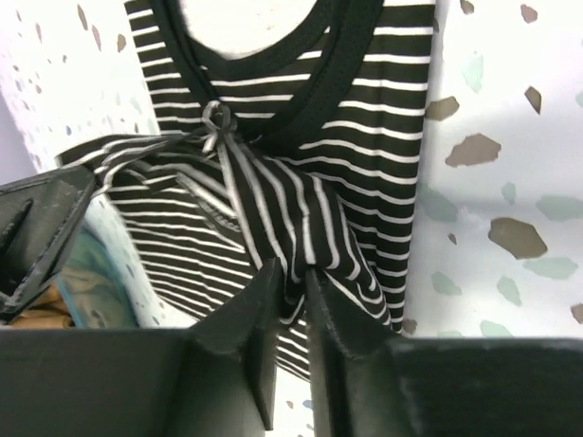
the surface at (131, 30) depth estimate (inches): 10.2
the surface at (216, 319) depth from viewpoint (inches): 3.3
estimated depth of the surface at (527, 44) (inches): 4.7
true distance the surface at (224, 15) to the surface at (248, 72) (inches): 1.3
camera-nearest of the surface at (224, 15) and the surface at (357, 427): surface at (357, 427)
